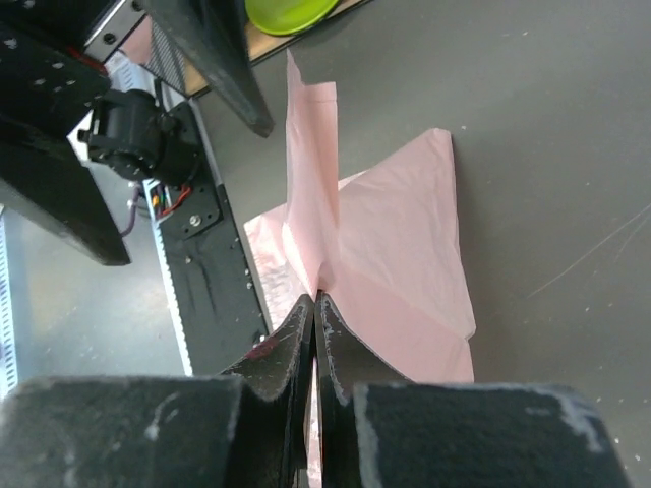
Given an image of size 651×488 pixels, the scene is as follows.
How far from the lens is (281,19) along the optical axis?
485 millimetres

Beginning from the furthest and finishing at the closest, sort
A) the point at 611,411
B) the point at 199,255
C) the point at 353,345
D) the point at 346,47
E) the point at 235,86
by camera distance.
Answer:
the point at 199,255 > the point at 346,47 > the point at 611,411 > the point at 235,86 > the point at 353,345

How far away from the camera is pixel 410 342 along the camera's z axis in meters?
0.372

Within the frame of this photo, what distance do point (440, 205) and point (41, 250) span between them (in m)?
0.654

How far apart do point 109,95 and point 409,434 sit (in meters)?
0.487

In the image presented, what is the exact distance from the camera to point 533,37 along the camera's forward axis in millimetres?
382

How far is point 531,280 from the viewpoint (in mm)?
350

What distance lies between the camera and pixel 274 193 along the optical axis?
1.589 feet

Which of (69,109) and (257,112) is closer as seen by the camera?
(257,112)

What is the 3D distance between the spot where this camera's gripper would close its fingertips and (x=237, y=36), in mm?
110

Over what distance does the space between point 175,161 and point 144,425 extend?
0.512 m

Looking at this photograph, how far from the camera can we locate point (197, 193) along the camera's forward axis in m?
0.525

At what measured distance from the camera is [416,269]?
1.273ft

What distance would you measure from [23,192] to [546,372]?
37.6 centimetres

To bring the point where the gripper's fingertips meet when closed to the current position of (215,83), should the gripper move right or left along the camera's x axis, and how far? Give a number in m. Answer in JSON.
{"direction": "left", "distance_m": 0.034}

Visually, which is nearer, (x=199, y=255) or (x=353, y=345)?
(x=353, y=345)

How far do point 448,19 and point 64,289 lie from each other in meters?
0.655

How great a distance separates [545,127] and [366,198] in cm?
17.9

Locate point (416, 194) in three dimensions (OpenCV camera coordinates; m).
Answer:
(0.092, -0.053, 0.402)

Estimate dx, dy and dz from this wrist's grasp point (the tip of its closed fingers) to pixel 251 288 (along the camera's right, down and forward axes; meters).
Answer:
(-0.084, 0.028, 0.324)

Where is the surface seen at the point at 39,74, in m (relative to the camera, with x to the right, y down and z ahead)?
(-0.120, -0.073, 0.166)

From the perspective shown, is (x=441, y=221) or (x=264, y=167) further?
(x=264, y=167)

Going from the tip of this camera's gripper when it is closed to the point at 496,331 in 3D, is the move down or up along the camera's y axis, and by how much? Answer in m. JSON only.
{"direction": "down", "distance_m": 0.056}

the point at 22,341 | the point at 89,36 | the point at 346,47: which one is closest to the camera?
the point at 89,36

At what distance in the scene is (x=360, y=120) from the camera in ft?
1.474

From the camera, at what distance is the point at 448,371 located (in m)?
0.362

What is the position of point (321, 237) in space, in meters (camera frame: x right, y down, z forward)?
(-0.001, -0.004, 0.150)
